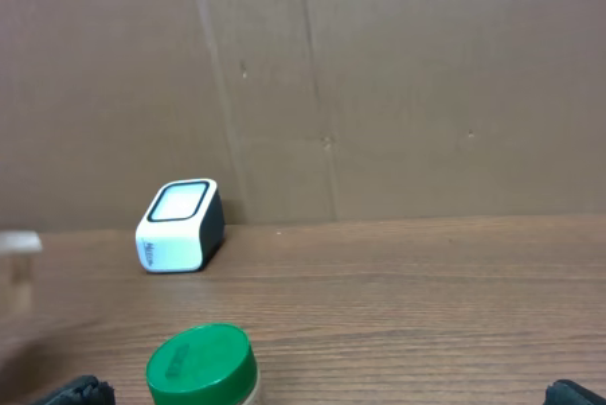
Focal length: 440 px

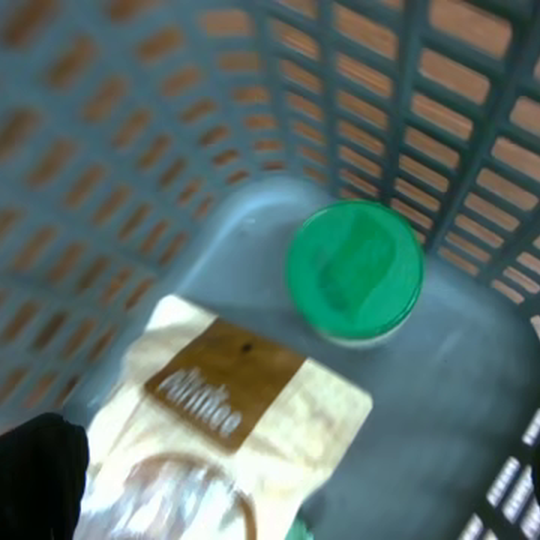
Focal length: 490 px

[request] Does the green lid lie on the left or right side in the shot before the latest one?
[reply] Left
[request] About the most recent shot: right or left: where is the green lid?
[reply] Right
